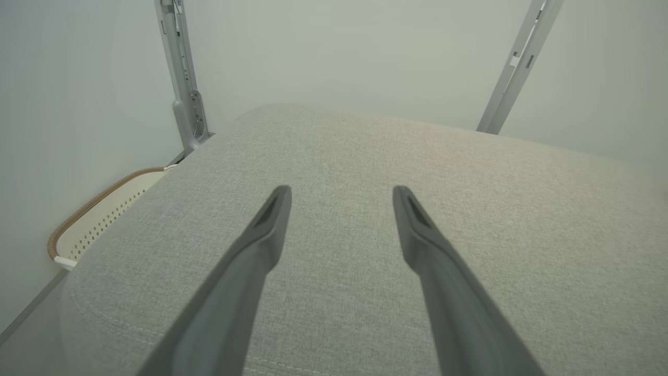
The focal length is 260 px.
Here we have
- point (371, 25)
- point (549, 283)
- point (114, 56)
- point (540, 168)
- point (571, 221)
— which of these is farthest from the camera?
point (371, 25)

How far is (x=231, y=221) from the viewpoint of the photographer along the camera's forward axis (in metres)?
0.260

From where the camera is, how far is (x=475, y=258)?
0.248 meters

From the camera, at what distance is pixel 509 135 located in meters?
0.803

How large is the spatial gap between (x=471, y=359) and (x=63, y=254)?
2.096ft

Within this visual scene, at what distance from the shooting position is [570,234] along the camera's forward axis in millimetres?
279

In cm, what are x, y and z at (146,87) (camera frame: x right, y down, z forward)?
(-48.6, -23.9, 64.5)

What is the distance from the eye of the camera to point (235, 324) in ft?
0.203

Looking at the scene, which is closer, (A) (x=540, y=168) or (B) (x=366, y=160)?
(B) (x=366, y=160)

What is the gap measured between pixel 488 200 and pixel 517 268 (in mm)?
95

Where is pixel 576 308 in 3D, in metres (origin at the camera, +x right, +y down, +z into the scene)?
(0.220, 0.117, 0.218)

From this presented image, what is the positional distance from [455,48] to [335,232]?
2.280 feet

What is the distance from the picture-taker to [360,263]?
235 mm

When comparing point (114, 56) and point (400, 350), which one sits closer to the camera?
point (400, 350)

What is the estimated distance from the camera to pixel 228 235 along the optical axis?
9.73 inches

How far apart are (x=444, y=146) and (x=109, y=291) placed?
455 mm

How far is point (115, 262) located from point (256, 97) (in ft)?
2.445

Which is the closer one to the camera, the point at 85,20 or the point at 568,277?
the point at 568,277

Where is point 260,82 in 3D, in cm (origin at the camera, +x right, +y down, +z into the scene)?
(-24.2, -32.3, 84.0)

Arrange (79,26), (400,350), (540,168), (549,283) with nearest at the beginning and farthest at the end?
(400,350), (549,283), (540,168), (79,26)

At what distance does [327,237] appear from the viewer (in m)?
0.253

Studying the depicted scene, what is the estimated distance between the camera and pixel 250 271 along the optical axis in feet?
0.235

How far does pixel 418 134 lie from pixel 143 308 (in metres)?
0.440
